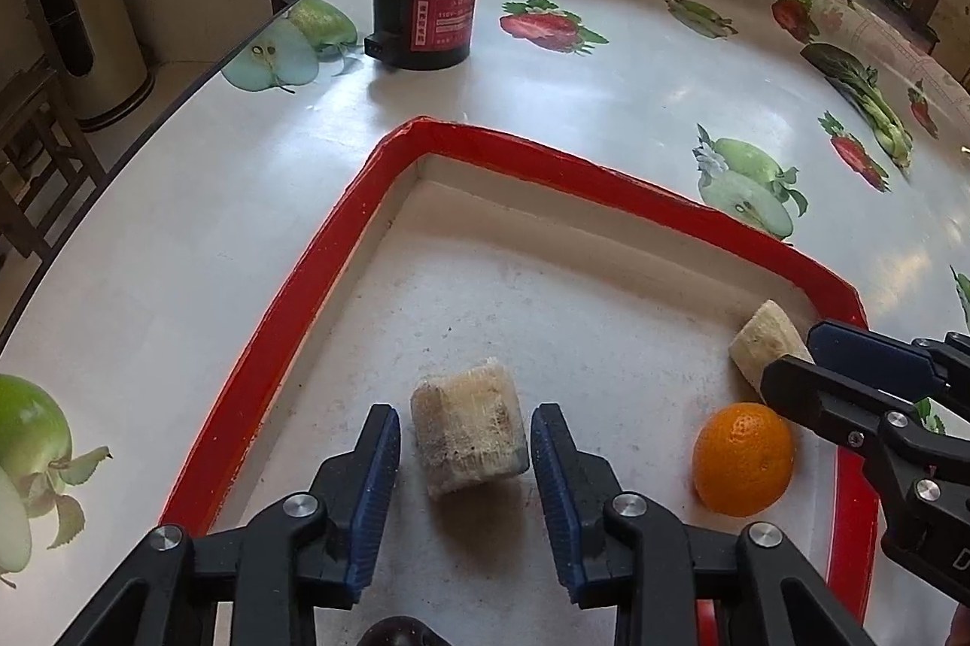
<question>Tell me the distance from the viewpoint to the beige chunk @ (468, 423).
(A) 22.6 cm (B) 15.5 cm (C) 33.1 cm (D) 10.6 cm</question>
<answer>D</answer>
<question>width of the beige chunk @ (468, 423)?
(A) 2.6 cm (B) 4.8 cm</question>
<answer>A</answer>
